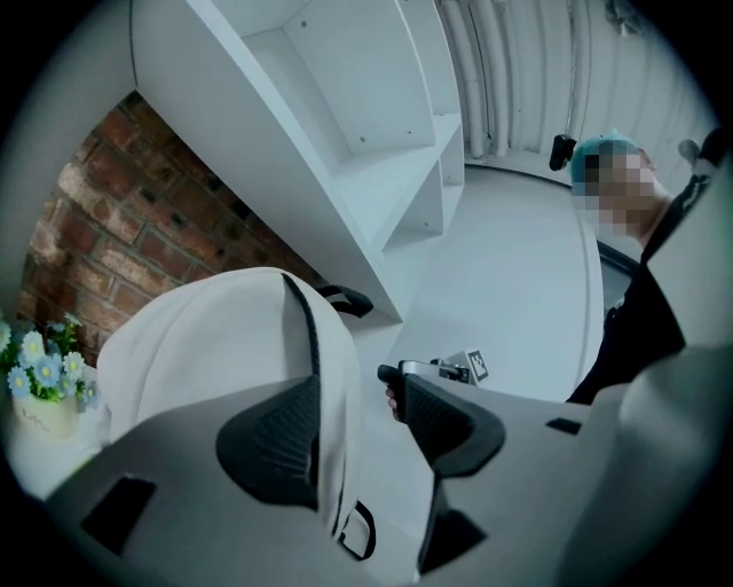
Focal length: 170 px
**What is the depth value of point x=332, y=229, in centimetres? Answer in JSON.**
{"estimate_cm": 20.6}

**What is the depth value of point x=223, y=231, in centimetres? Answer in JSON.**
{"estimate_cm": 29.6}

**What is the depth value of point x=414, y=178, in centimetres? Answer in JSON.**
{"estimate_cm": 27.2}

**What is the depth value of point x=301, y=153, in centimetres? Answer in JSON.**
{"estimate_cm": 11.0}

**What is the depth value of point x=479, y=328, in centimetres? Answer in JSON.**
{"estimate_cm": 65.3}

